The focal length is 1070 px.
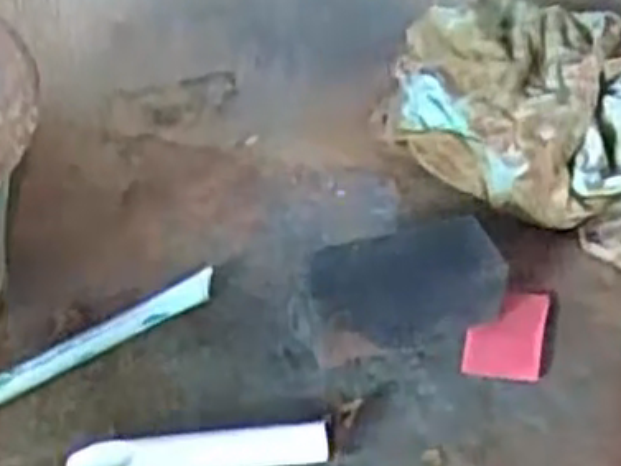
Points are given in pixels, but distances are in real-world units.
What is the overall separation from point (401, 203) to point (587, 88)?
14.6cm

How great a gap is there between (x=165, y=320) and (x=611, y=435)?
273 mm

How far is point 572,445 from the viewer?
2.110 feet

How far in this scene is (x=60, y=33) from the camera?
3.128 feet

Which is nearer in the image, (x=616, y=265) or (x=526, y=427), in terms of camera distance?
(x=526, y=427)

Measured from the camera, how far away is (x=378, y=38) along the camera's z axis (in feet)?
3.002

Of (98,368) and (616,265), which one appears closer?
(98,368)

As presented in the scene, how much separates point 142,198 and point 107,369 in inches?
6.39

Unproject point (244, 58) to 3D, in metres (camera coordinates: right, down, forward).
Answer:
(-0.054, -0.144, 0.881)

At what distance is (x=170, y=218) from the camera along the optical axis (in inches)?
29.92

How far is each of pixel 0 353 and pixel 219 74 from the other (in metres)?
0.318

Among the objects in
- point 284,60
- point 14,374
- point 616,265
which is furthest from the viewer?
point 284,60

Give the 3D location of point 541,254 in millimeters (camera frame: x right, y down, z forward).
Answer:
(148, 14, 724)

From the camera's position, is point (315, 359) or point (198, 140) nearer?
point (315, 359)

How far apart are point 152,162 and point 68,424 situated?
241 millimetres

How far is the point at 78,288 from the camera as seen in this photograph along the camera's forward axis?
70.9cm

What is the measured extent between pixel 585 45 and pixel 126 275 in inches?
14.43

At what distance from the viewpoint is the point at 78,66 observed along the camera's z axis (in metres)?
0.934

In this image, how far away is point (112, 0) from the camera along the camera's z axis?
37.40 inches

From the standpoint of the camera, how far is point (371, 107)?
0.838 m

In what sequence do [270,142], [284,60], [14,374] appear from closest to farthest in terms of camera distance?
[14,374] < [270,142] < [284,60]

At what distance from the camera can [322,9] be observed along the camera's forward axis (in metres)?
0.890

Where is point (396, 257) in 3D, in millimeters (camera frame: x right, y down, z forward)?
(51, 15, 669)
